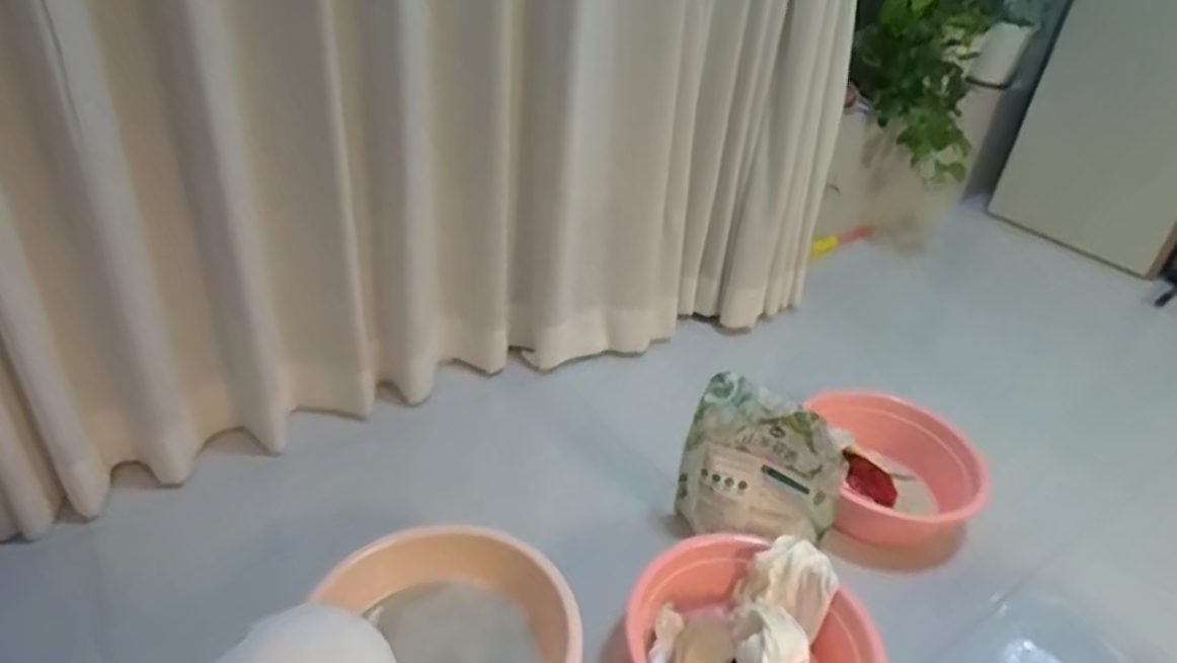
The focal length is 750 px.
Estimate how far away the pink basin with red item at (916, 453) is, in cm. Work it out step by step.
Opposite edges: (803, 404), (985, 502)
Actual size ≈ 34.0 cm
Size in pixels = √((985 - 803)² + (502 - 404)²) = 207 px
Distance = focal length · actual size / size in pixels = 750 · 34.0 / 207 = 123.2 cm
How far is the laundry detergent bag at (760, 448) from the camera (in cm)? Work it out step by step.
Opposite edges: (679, 465), (846, 464)
Actual size ≈ 23.4 cm
Size in pixels = √((846 - 679)² + (465 - 464)²) = 167 px
Distance = focal length · actual size / size in pixels = 750 · 23.4 / 167 = 105.1 cm
